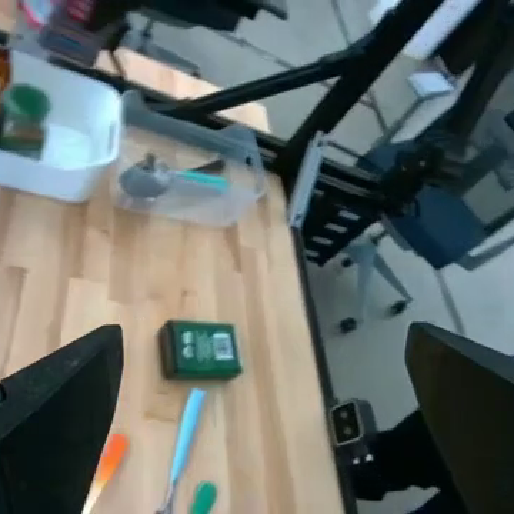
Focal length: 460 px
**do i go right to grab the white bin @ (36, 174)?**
No.

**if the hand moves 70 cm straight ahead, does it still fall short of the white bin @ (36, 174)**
No.

